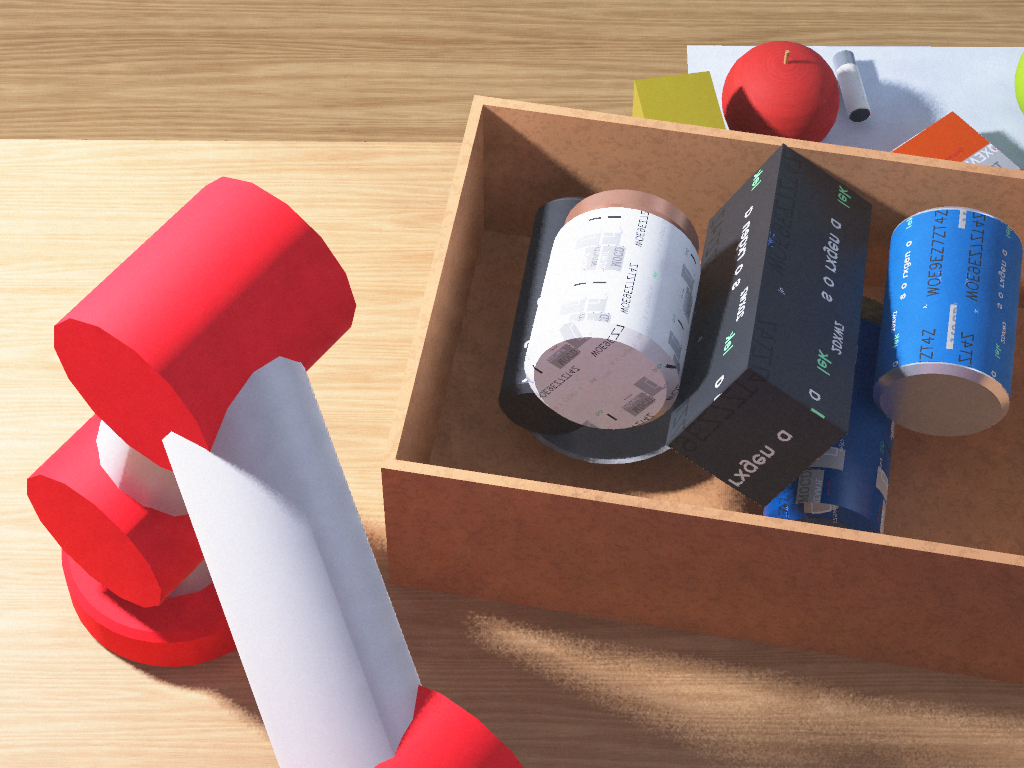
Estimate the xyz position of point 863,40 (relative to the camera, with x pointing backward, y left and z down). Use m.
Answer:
(-2.569, -0.371, -0.362)

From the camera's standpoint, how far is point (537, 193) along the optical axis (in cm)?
146.0

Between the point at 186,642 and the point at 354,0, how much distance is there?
1.406 meters

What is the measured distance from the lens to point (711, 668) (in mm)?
1330

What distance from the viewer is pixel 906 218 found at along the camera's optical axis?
1418 millimetres

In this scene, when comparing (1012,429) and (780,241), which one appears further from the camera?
(1012,429)

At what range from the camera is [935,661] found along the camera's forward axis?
1321 mm

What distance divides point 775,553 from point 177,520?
1.009 feet

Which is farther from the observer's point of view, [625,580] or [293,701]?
[625,580]

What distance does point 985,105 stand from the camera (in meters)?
1.561

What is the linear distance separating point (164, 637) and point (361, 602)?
26.3cm

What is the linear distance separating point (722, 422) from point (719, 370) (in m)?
0.028

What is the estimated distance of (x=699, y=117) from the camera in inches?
57.38

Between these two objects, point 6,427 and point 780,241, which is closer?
point 780,241

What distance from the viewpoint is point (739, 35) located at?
101.27 inches

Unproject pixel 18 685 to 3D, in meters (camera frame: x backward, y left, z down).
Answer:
(-1.323, 0.268, 0.164)

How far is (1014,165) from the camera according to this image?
1.500 meters
